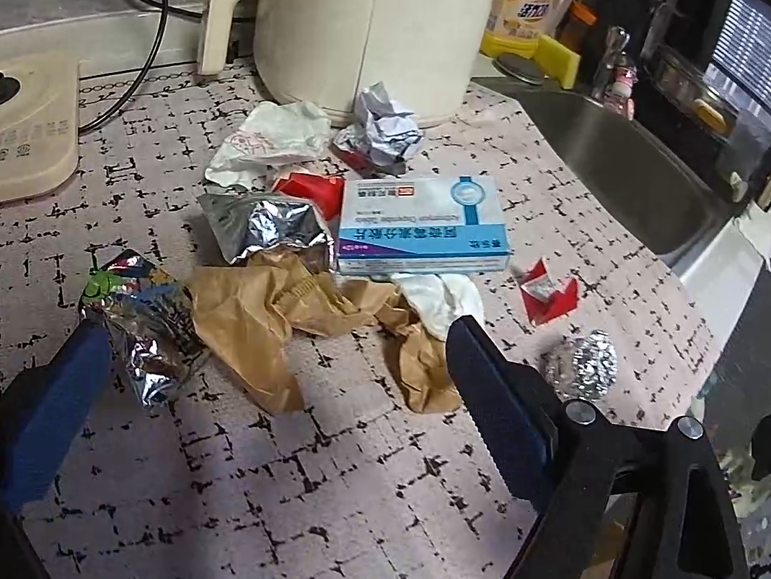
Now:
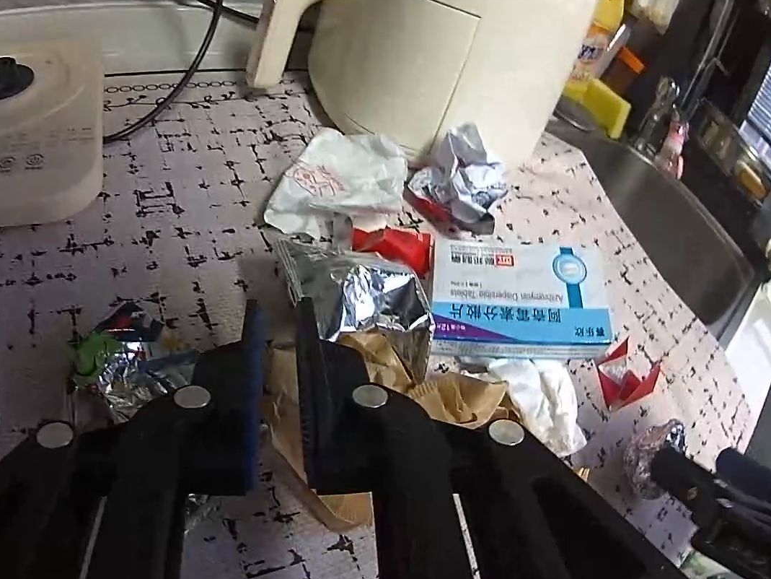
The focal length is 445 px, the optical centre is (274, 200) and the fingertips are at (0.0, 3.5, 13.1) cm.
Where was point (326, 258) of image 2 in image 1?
[240, 198]
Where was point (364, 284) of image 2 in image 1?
[270, 214]
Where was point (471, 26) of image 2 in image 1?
[369, 0]
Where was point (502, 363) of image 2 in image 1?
[405, 276]
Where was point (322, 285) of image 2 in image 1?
[234, 218]
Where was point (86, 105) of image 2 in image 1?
[63, 103]
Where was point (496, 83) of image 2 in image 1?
[404, 47]
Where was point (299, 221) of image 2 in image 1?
[235, 176]
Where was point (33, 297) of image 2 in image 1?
[27, 251]
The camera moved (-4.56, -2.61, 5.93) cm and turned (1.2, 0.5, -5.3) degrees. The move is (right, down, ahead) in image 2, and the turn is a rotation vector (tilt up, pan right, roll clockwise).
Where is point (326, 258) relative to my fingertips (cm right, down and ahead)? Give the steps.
In image 1: (240, 198)
Lens distortion: small
Without the rotation = (240, 198) rotated by (-1.2, -0.5, 5.3) degrees = (236, 204)
Disparity in x = 236 - 326 = -90 px
Pixels from centre = 236 - 274 = -38 px
Depth = (focal length * move right - pixels from centre * move ahead) / disparity = (445 * (-4.56) - (-38) * 5.93) / (-90) = (-2029.2 - (-225.34)) / (-90) = -1803.86 / (-90) = 20.0 cm
Right of the camera = (x - centre x) * depth / focal length = (326 - 274) * 20.0 / 445 = 2.3 cm
Down from the camera = (y - centre y) * depth / focal length = (258 - 200) * 20.0 / 445 = 2.6 cm
From the fingertips = (right, down, depth) - fingertips = (2.3, 2.6, 20.0) - (0.0, 3.5, 13.1) = (2.3, -0.9, 6.9) cm
Between the fingers? no
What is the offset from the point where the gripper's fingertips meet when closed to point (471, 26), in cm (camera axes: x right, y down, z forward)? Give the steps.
In image 1: (369, 0)
Lens distortion: too large to triangulate
Depth by eye: about 25.3 cm
Right of the camera: about 12.8 cm
Down from the camera: about -11.3 cm
From the fingertips = (right, down, depth) - fingertips = (12.8, -11.3, 25.3) - (0.0, 3.5, 13.1) = (12.8, -14.8, 12.2) cm
Between the fingers? no
